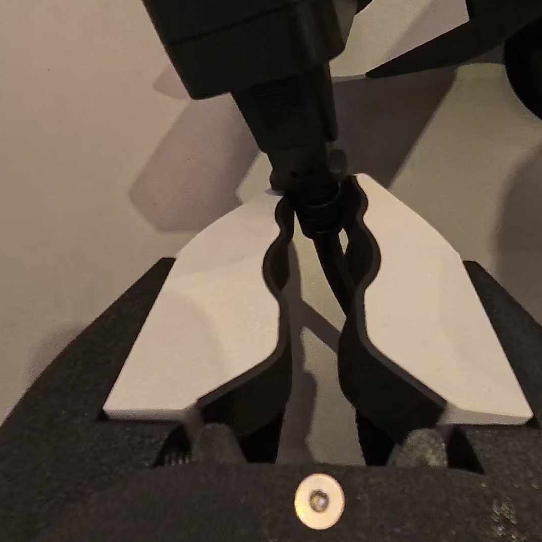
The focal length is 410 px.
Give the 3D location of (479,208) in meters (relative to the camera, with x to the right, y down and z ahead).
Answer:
(0.121, -0.037, 0.217)

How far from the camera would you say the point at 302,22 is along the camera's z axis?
0.07m

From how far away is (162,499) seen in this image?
0.182 ft

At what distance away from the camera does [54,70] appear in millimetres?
196

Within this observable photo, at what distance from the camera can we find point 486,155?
8.63 inches

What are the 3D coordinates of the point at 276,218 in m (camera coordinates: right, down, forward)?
(0.002, -0.015, 0.108)

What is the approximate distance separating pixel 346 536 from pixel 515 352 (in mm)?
43

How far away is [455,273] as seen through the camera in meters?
0.09

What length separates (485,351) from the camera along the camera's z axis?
2.81 inches

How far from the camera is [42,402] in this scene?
0.07 m

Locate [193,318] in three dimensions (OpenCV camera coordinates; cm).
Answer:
(-1.4, 0.8, 8.3)

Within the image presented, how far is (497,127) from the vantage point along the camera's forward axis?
221 millimetres

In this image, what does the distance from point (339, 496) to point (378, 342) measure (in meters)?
0.03

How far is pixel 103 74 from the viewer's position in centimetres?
19.8
